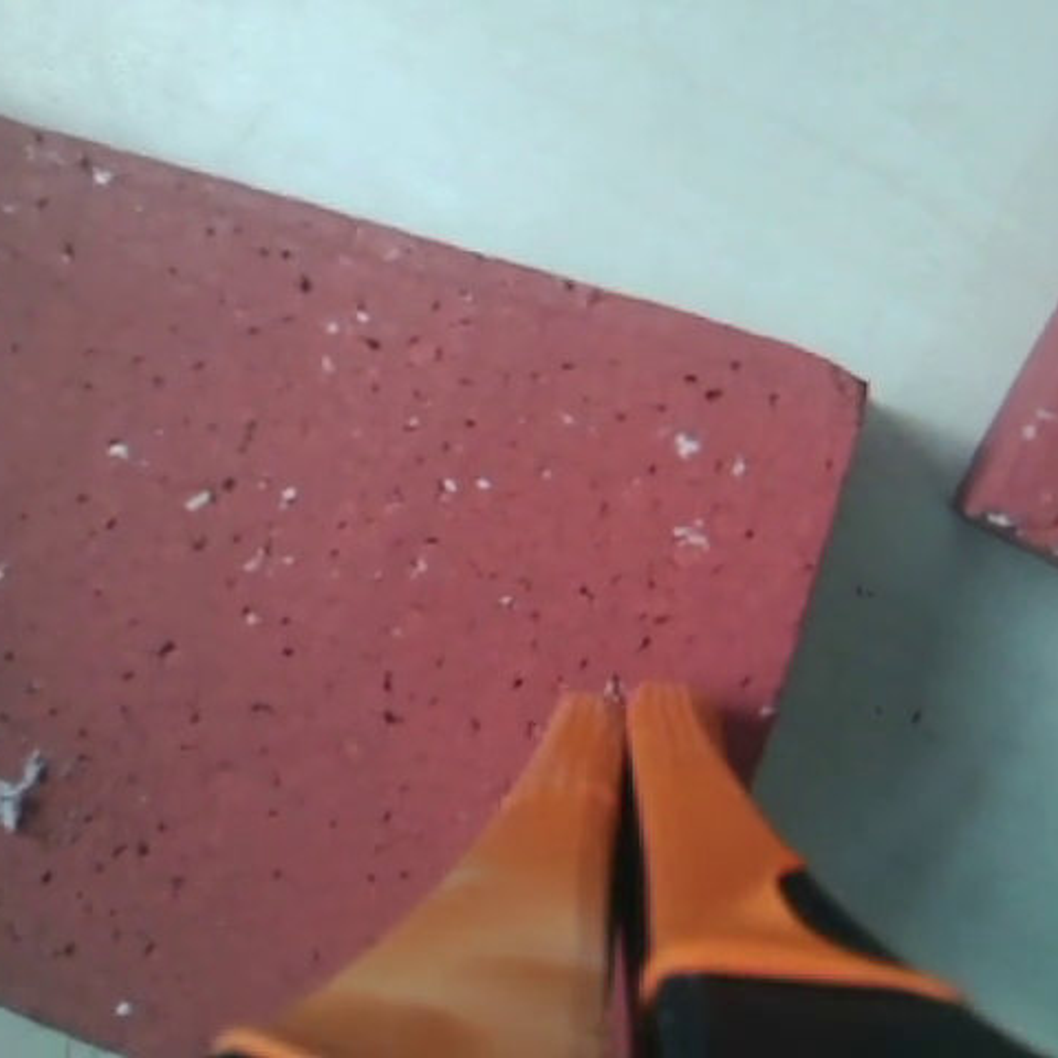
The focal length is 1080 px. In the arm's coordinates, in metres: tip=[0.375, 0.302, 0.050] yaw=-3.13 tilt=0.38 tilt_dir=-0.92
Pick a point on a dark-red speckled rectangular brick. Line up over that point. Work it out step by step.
Dark-red speckled rectangular brick: at (309, 486)
Spot straight below the gripper: (655, 736)
Gap right in the picture ≈ -0.046 m
Gap up in the picture ≈ 0.030 m
Picture right, in the arm's axes = (cos(yaw), sin(yaw)) = (cos(-3.13), sin(-3.13)) = (-1.000, -0.012)
Picture up, in the arm's axes = (-sin(yaw), cos(yaw)) = (0.012, -1.000)
Move = gap right × picture right + gap up × picture up = -0.046 × (-1.000, -0.012) + 0.030 × (0.012, -1.000) = (0.046, -0.029) m
Goal = tip + move = (0.375, 0.302) + (0.046, -0.029) = (0.421, 0.273) m
Length of the move = √(0.046² + (-0.029)²) = 0.054 m
Lined up before the move (within 0.02 m)? 0.054 ≥ 0.02, so no
